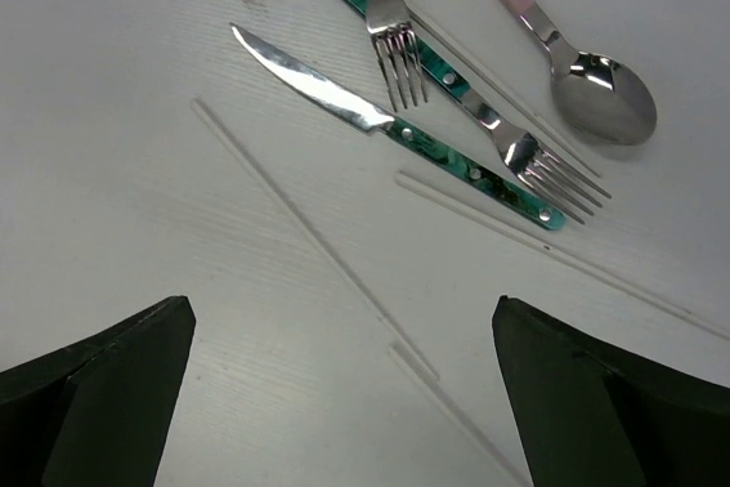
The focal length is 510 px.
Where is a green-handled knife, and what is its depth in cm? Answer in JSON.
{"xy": [310, 84], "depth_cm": 31.3}
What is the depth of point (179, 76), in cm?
32.7
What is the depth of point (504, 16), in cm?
29.4
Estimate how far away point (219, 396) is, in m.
0.332
